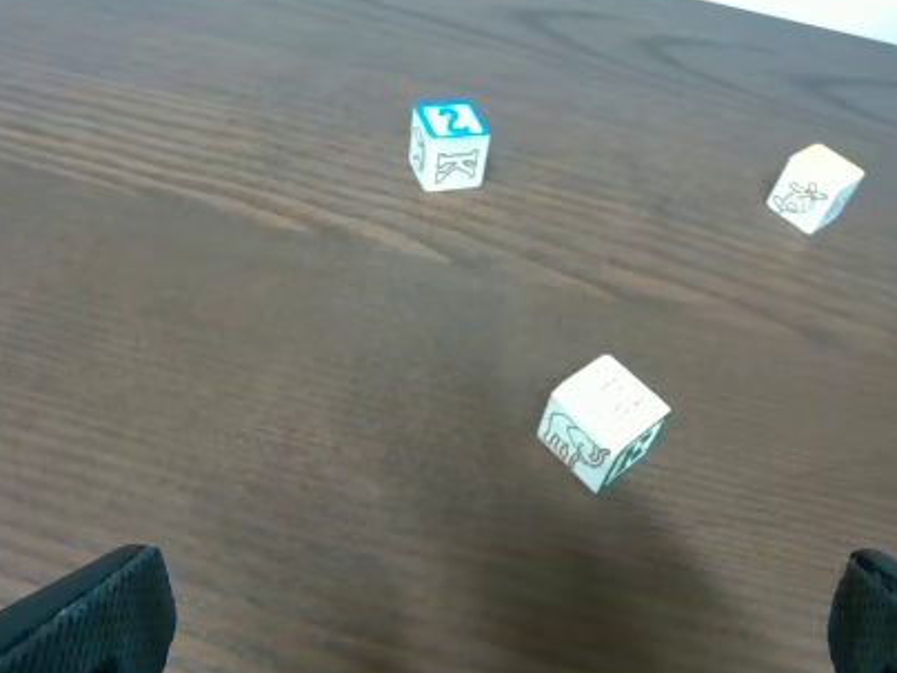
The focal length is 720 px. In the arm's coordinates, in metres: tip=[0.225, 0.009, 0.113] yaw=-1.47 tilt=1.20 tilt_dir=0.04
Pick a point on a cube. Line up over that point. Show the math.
Cube: pixel (602, 420)
Where the gripper would land: below the image
Offset right in the image ≈ 0.051 m
Offset up in the image ≈ 0.097 m
Image right, in the arm's axes = (cos(yaw), sin(yaw)) = (cos(-1.47), sin(-1.47)) = (0.101, -0.995)
Image up, in the arm's axes = (-sin(yaw), cos(yaw)) = (0.995, 0.101)
Move = offset right × image right + offset up × image up = 0.051 × (0.101, -0.995) + 0.097 × (0.995, 0.101) = (0.102, -0.041) m
Target = tip + move = (0.225, 0.009) + (0.102, -0.041) = (0.327, -0.032) m
Distance to move = √(0.102² + (-0.041)²) = 0.110 m
Already lined up (within 0.02 m)? 0.110 ≥ 0.02, so no
